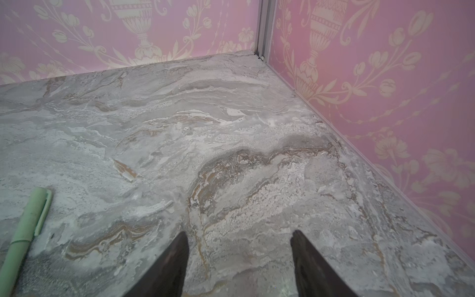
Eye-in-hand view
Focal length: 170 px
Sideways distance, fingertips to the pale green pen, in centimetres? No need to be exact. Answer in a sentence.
Taken left-right from the claw, the pale green pen is located 22 cm to the left.

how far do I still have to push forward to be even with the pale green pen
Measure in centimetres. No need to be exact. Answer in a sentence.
The pale green pen lies ahead of the gripper tips, along the gripper axis, by 8 cm.

